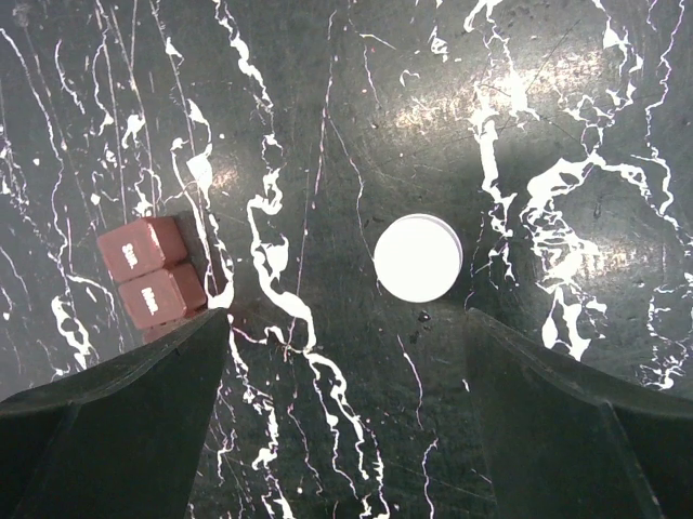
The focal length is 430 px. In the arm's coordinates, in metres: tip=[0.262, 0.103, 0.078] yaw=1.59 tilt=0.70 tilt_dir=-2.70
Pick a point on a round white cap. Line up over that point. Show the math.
Round white cap: pixel (417, 256)
Going straight down, the gripper lands at: (381, 281)
Gap right in the image ≈ 0.016 m
Gap up in the image ≈ 0.013 m
Image right, in the arm's axes = (cos(yaw), sin(yaw)) = (cos(1.59), sin(1.59)) = (-0.019, 1.000)
Image up, in the arm's axes = (-sin(yaw), cos(yaw)) = (-1.000, -0.019)
Move = gap right · image right + gap up · image up = 0.016 · (-0.019, 1.000) + 0.013 · (-1.000, -0.019) = (-0.013, 0.016) m
Target = tip + move = (0.262, 0.103) + (-0.013, 0.016) = (0.249, 0.119) m
Length of the move = √((-0.013)² + 0.016²) = 0.021 m
Already lined up (within 0.02 m)? 0.021 ≥ 0.02, so no
